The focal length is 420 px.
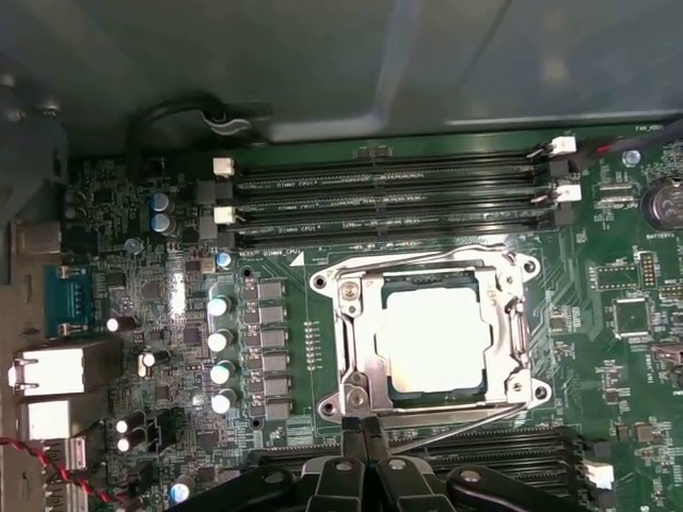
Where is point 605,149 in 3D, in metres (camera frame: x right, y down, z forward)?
(0.105, -0.044, 0.166)

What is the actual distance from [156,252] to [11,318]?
5.8 cm

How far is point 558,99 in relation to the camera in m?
0.167

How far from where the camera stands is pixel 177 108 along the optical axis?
0.486 ft

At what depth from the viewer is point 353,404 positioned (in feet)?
0.589

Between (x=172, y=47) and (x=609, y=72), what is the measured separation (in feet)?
0.474

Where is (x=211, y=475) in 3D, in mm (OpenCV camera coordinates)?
(-57, 93, 182)

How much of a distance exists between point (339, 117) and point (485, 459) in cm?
15.9

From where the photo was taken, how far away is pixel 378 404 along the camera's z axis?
7.01 inches

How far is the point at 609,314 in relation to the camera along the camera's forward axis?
18.8 cm

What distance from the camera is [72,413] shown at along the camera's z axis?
0.519ft

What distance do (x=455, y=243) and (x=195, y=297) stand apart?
117 millimetres

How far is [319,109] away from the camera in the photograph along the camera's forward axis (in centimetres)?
16.9

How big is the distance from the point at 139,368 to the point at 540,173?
19.3 cm

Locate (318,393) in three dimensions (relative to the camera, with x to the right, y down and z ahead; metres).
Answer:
(-0.010, 0.058, 0.185)

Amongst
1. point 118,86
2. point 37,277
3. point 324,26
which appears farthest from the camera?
point 37,277

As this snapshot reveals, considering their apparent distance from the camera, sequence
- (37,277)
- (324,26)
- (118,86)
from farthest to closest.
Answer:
(37,277)
(118,86)
(324,26)

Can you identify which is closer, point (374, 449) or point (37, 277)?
point (374, 449)

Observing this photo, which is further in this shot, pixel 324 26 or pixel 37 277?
pixel 37 277

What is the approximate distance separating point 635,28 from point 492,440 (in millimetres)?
158

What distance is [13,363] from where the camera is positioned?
156 mm

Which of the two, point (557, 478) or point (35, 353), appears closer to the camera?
point (35, 353)

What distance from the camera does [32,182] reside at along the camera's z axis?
138mm
